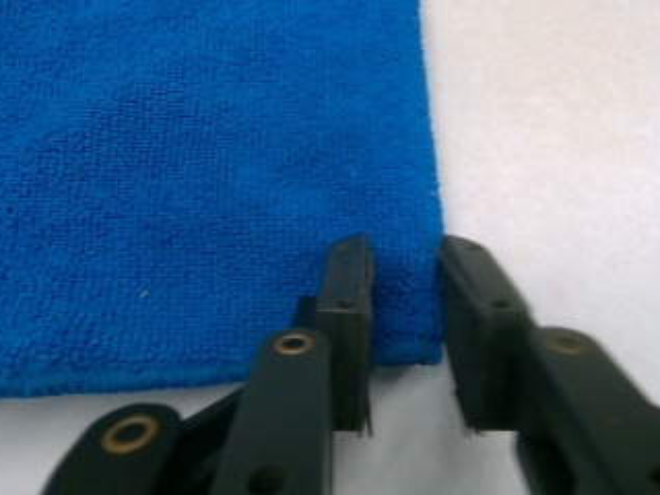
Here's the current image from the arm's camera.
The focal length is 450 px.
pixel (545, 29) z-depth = 15.2 centimeters
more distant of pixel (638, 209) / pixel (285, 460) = pixel (638, 209)
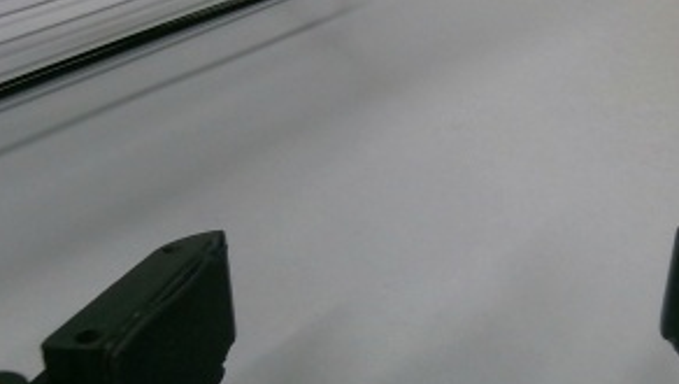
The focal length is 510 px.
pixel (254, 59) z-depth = 19.6 centimeters
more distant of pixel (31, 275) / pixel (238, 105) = pixel (238, 105)
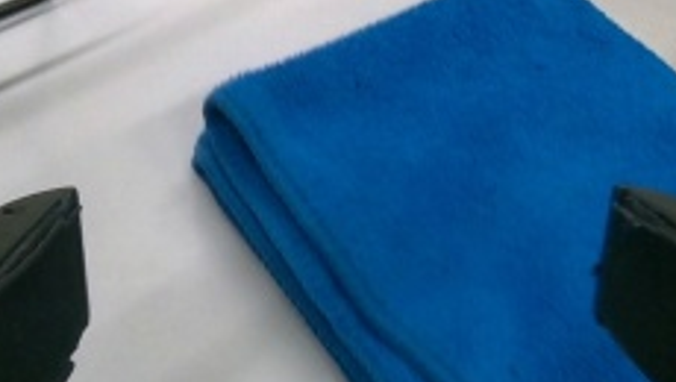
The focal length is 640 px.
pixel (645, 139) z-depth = 20.7 centimeters
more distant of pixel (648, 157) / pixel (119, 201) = pixel (648, 157)
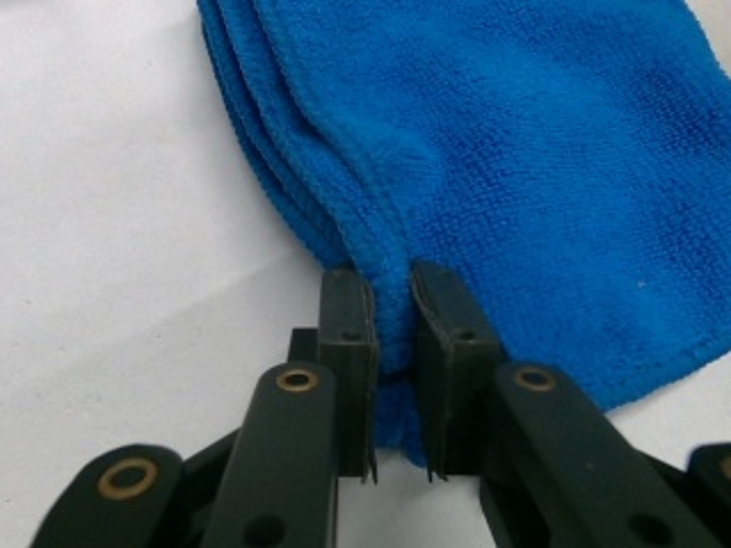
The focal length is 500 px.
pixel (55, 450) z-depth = 9.6 centimeters
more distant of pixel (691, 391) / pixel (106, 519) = pixel (691, 391)
